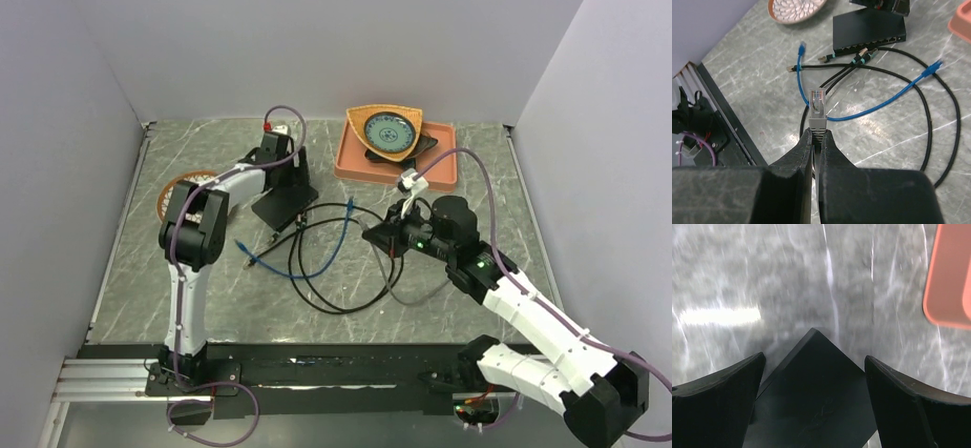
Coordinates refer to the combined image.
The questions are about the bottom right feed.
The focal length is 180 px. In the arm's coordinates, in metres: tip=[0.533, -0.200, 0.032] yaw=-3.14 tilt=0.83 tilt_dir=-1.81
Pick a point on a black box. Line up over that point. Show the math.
Black box: pixel (812, 406)
Where the gripper would land: (813, 358)
Offset right in the image ≈ -0.003 m
Offset up in the image ≈ -0.035 m
Image right, in the arm's axes = (cos(yaw), sin(yaw)) = (cos(-3.14), sin(-3.14)) = (-1.000, -0.002)
Image up, in the arm's axes = (-sin(yaw), cos(yaw)) = (0.002, -1.000)
Move = offset right × image right + offset up × image up = -0.003 × (-1.000, -0.002) + (-0.035) × (0.002, -1.000) = (0.003, 0.035) m
Goal = tip + move = (0.533, -0.200) + (0.003, 0.035) = (0.536, -0.165) m
Length of the move = √(0.003² + 0.035²) = 0.035 m
Lined up already (within 0.02 m)? 0.035 ≥ 0.02, so no
